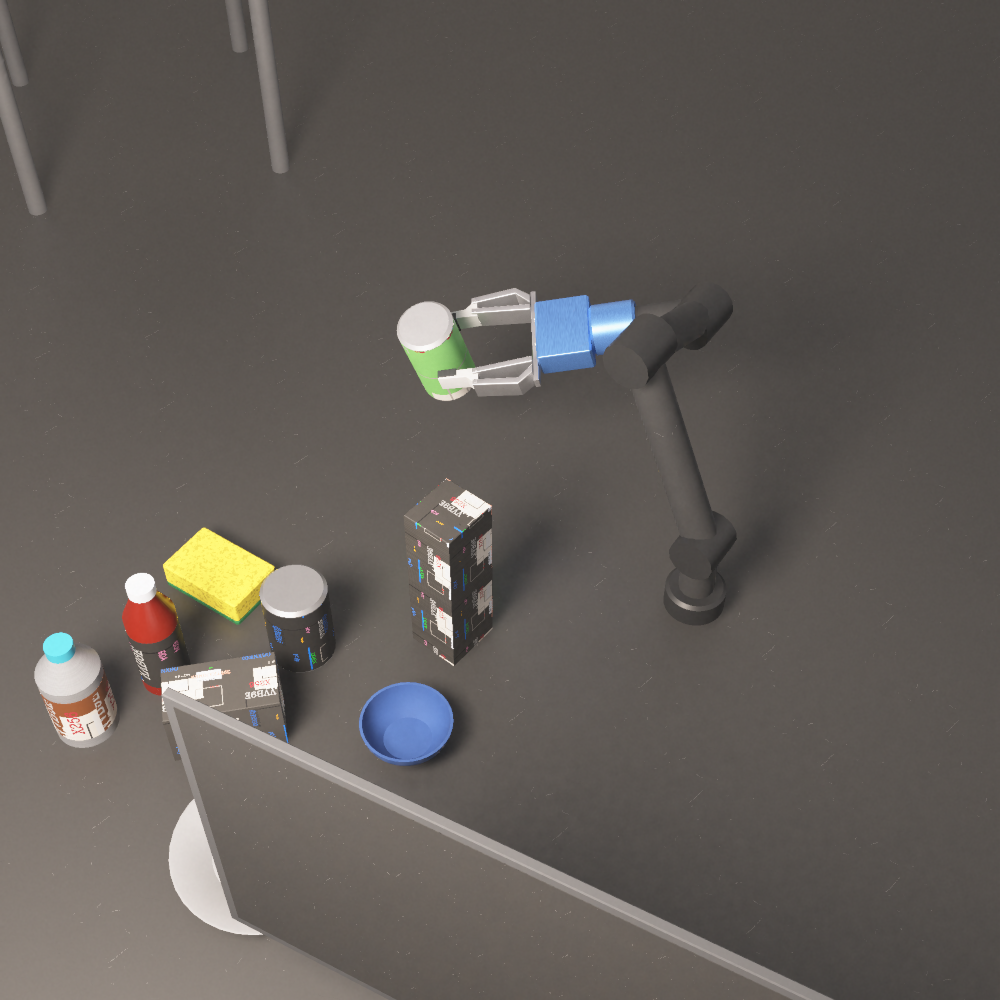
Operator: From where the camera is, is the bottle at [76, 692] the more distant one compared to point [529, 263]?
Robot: No
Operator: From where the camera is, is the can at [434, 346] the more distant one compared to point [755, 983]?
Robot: Yes
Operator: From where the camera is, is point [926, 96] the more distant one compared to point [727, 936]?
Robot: Yes
